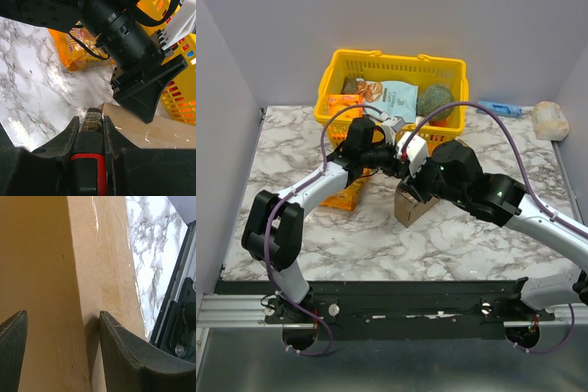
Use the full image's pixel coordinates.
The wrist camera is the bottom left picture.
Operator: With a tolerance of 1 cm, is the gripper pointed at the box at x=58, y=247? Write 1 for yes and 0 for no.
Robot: 0
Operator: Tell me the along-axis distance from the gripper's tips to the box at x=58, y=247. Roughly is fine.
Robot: 4 cm
